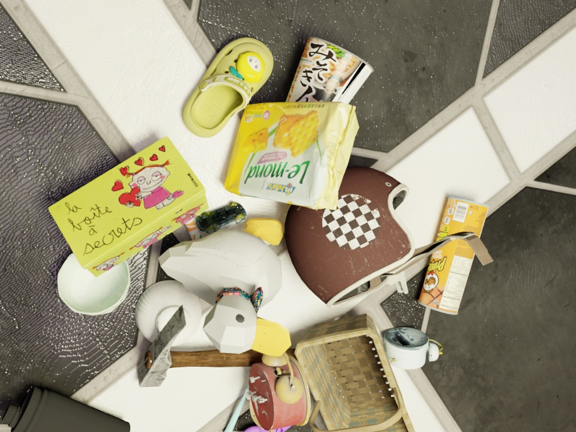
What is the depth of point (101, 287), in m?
0.870
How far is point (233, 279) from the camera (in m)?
0.794
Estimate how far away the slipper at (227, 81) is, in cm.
90.2
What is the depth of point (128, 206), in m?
0.828
